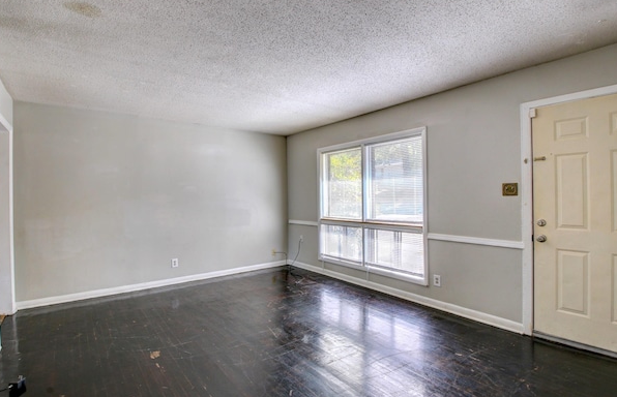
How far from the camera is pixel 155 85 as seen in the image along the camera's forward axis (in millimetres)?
3409

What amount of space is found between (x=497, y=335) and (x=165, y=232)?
4.39 m

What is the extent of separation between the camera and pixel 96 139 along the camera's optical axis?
4.38 meters

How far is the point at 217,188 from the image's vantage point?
5373mm

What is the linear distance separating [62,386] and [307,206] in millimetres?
4036

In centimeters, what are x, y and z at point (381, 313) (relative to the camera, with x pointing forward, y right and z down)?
(357, 81, 128)

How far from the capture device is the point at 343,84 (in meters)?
3.39

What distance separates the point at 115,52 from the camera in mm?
2646

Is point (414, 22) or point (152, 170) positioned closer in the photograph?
point (414, 22)

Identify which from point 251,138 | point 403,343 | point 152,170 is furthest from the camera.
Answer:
point 251,138

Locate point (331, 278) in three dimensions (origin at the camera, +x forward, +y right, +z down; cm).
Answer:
(510, 37, 127)

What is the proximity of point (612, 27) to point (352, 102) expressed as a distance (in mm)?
2416

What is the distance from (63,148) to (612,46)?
5.75 m

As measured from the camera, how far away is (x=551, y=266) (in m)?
2.82

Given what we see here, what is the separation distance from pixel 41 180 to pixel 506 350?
5308 mm

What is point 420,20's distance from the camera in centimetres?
216

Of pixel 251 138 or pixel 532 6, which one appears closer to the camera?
pixel 532 6

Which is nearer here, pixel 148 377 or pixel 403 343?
pixel 148 377

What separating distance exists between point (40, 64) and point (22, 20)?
84 cm

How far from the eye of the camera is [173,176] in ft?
16.2

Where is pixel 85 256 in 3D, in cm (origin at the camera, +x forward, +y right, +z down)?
(428, -290, 76)

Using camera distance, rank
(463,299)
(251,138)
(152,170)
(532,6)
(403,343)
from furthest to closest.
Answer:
(251,138) → (152,170) → (463,299) → (403,343) → (532,6)

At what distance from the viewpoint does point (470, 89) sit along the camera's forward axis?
3373mm
